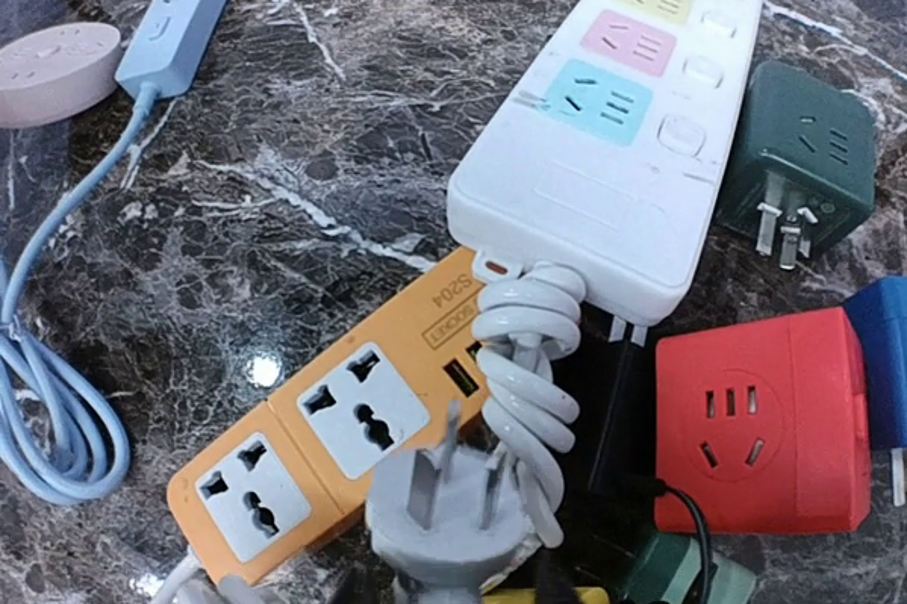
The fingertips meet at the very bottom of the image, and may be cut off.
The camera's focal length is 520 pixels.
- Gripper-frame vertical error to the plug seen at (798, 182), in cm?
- up: 6.7 cm
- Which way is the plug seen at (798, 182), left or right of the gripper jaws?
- right
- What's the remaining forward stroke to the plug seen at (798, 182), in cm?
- 10.2 cm
